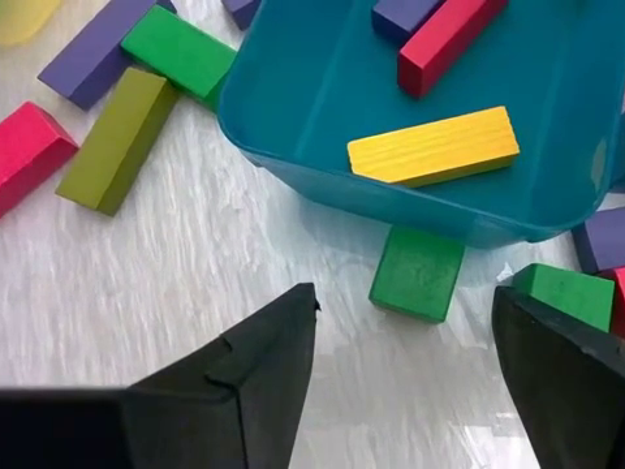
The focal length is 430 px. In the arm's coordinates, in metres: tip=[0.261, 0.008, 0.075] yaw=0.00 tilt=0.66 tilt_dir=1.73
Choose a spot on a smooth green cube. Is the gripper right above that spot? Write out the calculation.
Smooth green cube: at (419, 271)
Where the gripper would land: (414, 329)
Error right in the image ≈ 0.003 m
Error up in the image ≈ 0.020 m
Image right, in the arm's axes = (cos(yaw), sin(yaw)) = (cos(0.00), sin(0.00)) = (1.000, 0.000)
Image up, in the arm's axes = (-sin(yaw), cos(yaw)) = (0.000, 1.000)
Move = error right · image right + error up · image up = 0.003 · (1.000, 0.000) + 0.020 · (0.000, 1.000) = (0.003, 0.020) m
Target = tip + move = (0.261, 0.008) + (0.003, 0.020) = (0.264, 0.028) m
Length of the move = √(0.003² + 0.020²) = 0.02022 m
Lined up (within 0.02 m)? 0.02022 ≥ 0.02, so no
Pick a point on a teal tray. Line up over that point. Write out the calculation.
Teal tray: at (327, 106)
Where the gripper would land: (414, 329)
Error right in the image ≈ -0.040 m
Error up in the image ≈ 0.109 m
Image right, in the arm's axes = (cos(yaw), sin(yaw)) = (cos(0.00), sin(0.00)) = (1.000, 0.000)
Image up, in the arm's axes = (-sin(yaw), cos(yaw)) = (0.000, 1.000)
Move = error right · image right + error up · image up = -0.040 · (1.000, 0.000) + 0.109 · (0.000, 1.000) = (-0.040, 0.109) m
Target = tip + move = (0.261, 0.008) + (-0.040, 0.109) = (0.221, 0.117) m
Length of the move = √((-0.040)² + 0.109²) = 0.116 m
Lined up to begin with (within 0.02 m)? 0.116 ≥ 0.02, so no
